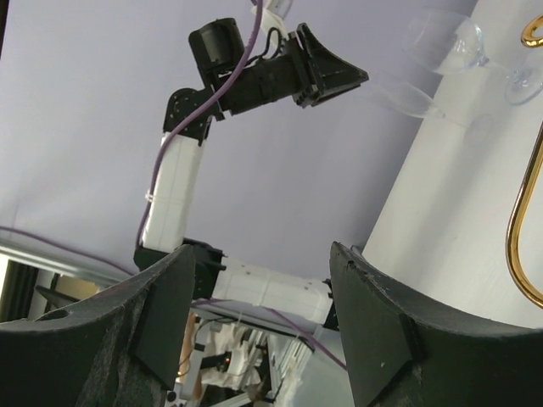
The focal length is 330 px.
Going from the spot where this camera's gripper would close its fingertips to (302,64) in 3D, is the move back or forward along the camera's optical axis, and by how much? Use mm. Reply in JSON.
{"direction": "forward", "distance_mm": 303}

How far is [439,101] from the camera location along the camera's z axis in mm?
709

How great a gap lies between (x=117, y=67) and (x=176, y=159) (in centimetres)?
41.3

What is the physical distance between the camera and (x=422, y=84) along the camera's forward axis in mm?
782

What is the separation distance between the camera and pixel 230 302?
87.3 centimetres

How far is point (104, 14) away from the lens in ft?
2.301

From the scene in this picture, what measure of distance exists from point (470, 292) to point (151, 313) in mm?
503

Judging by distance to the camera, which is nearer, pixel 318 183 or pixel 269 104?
pixel 269 104

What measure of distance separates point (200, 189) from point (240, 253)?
0.647ft

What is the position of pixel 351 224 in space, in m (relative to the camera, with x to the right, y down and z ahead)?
(0.210, 0.047, 0.872)

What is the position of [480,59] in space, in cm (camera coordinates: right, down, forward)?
(30.3, -21.2, 47.6)

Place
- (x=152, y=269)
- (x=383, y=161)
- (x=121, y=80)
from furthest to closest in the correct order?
(x=383, y=161) > (x=121, y=80) > (x=152, y=269)

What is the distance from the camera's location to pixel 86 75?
732 millimetres

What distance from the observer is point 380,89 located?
1.727 ft

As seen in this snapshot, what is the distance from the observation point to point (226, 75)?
459 millimetres

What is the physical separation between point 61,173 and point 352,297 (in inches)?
34.19

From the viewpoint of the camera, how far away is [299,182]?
83.4cm

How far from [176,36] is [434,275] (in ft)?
2.311

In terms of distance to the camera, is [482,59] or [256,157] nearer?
[482,59]

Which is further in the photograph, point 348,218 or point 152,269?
point 348,218

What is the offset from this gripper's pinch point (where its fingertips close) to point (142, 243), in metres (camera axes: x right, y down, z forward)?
(-0.187, 0.036, 0.343)

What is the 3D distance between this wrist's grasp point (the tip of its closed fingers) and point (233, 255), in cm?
74.3

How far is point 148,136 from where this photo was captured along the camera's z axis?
778mm

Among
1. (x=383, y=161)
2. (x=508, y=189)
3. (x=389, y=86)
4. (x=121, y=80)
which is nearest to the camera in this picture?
(x=508, y=189)

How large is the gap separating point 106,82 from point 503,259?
82.0 cm

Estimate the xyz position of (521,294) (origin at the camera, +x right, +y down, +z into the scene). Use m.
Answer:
(0.302, 0.107, 0.397)

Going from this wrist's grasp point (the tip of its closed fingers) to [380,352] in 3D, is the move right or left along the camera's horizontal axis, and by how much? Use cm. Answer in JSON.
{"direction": "right", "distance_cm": 3.2}
